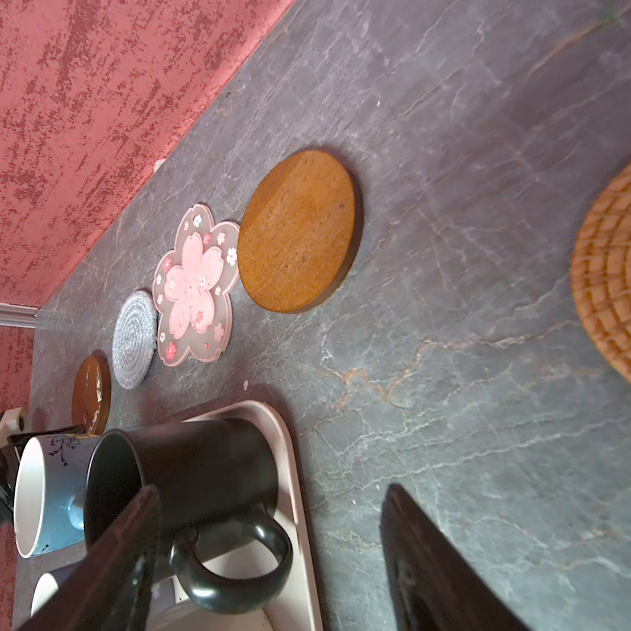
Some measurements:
the upright black ceramic mug at <204, 469> separation from fingertips = 12 cm
